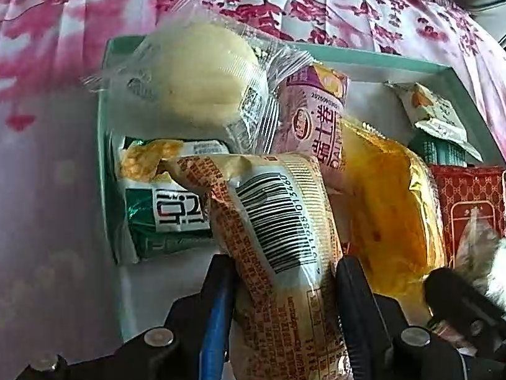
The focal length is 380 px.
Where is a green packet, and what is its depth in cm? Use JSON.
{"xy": [167, 219], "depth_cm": 15.5}
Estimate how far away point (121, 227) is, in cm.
14.8
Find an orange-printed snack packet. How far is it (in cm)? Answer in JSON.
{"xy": [267, 206], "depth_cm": 11.1}
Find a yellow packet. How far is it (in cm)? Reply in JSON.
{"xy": [395, 217], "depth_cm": 19.1}
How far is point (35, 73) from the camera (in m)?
0.19
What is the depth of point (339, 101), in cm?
22.2
